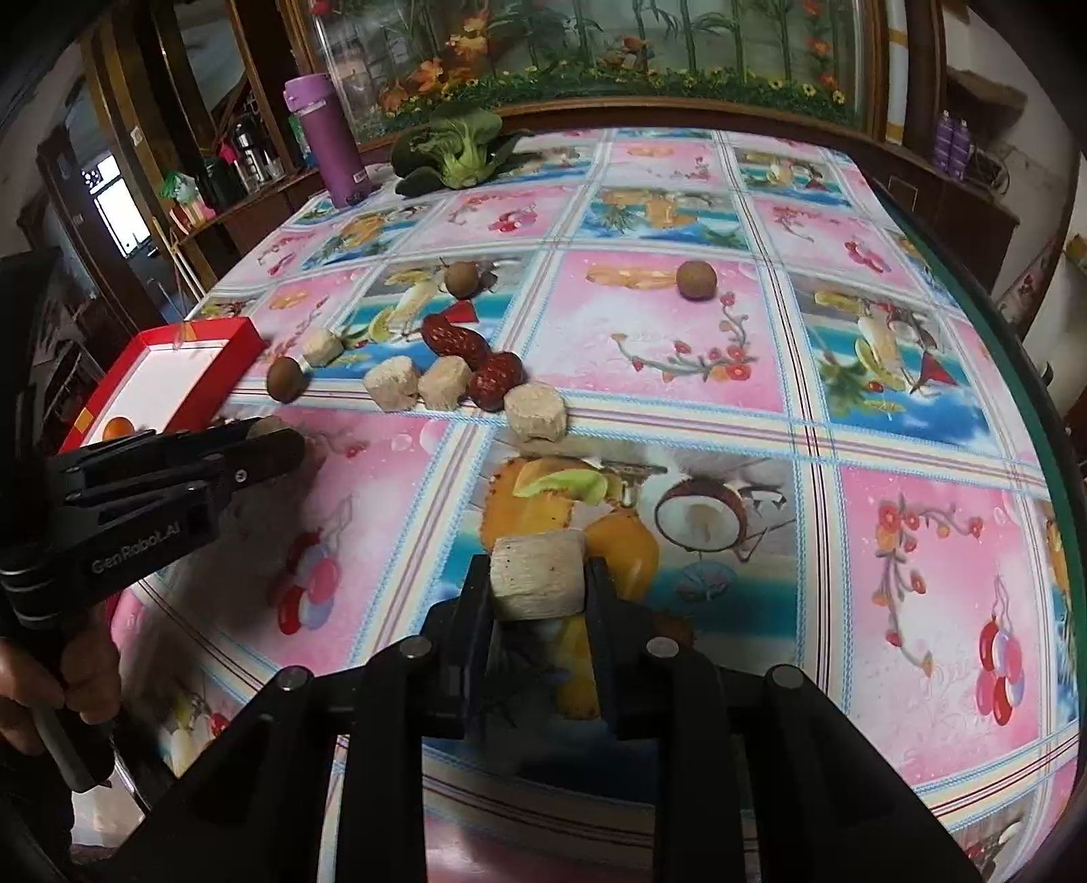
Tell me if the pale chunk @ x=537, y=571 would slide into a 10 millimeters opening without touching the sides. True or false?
false
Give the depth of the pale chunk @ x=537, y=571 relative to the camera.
The camera is 10.7 centimeters from the pale chunk @ x=537, y=571.
